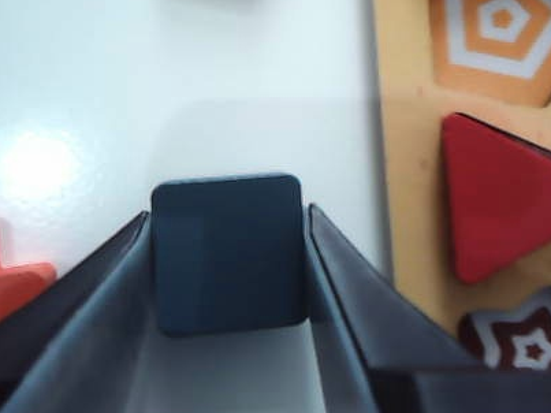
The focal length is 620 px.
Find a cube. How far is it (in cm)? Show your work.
Position in the image: (230, 250)
Edges: (223, 177), (234, 331)
Size in the image = √((234 - 223)² + (331 - 177)²) = 154 px
Physical size ≈ 2.9 cm
Distance = focal length × physical size / size in the image = 620 × 2.9 / 154 = 11.7 cm
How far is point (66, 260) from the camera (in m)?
0.149
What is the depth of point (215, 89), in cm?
15.2
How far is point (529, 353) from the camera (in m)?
0.143
